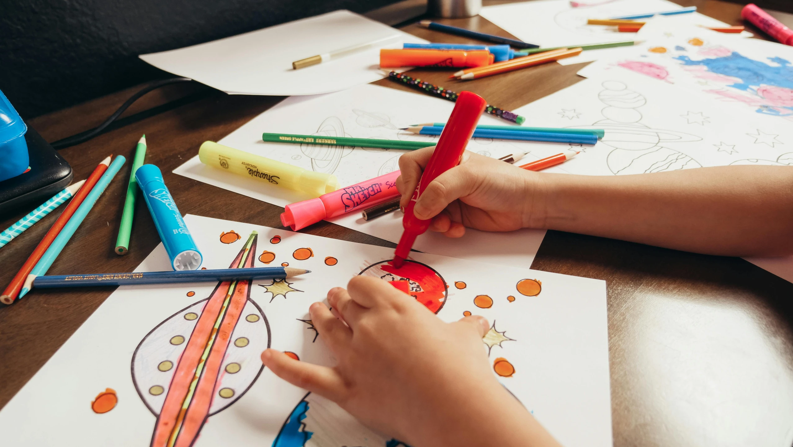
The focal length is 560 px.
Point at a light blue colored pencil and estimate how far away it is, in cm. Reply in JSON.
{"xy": [72, 225], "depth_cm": 36.7}
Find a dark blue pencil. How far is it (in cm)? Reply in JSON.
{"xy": [167, 276], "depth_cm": 33.4}
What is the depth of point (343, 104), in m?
0.508
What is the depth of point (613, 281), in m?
0.330
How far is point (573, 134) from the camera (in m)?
0.443
